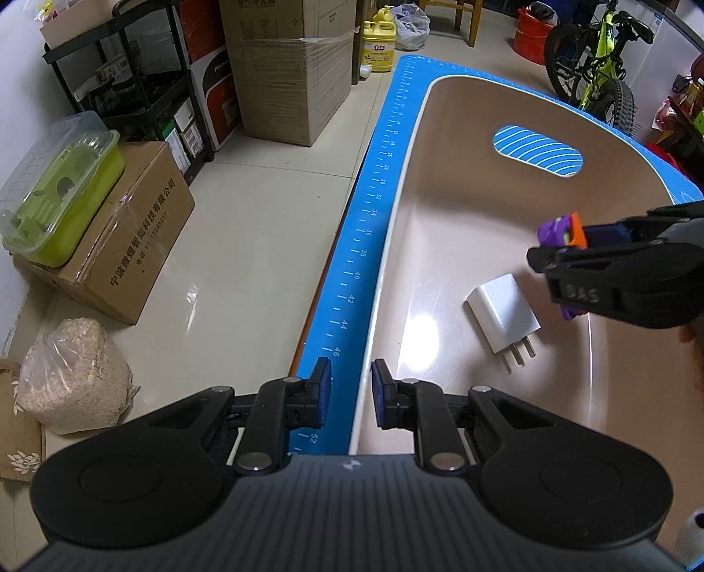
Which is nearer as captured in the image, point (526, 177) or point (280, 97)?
point (526, 177)

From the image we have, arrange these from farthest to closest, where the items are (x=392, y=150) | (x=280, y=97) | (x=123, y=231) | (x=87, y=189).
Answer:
(x=280, y=97)
(x=123, y=231)
(x=87, y=189)
(x=392, y=150)

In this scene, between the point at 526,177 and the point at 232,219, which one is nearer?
the point at 526,177

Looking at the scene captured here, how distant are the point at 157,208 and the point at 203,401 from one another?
0.763 meters

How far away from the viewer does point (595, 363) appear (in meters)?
0.212

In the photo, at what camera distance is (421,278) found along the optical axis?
0.796 ft

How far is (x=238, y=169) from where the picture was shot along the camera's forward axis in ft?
2.974

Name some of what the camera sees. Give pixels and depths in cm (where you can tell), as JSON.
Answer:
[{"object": "white plug adapter", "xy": [504, 313], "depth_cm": 21.1}, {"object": "bicycle", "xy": [594, 75], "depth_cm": 61.3}, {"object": "black shelf", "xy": [132, 88], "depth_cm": 57.3}, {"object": "blue mat", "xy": [365, 229], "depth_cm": 26.1}, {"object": "green lidded container", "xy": [57, 194]}, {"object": "beige plastic bin", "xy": [462, 229], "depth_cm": 26.7}]

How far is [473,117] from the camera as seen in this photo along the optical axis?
0.674ft

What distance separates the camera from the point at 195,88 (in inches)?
27.74

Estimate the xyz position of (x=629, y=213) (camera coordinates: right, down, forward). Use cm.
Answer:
(22.7, -6.1, 19.4)

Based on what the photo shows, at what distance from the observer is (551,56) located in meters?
1.094

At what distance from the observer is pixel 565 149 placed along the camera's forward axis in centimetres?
34.1

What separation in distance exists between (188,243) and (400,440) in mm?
791

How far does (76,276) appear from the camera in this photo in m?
0.472

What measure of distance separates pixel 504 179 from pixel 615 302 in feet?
0.563

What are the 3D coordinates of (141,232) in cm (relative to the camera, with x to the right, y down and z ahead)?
(-49.0, -12.6, 63.6)

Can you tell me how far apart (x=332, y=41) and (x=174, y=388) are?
99.0 cm
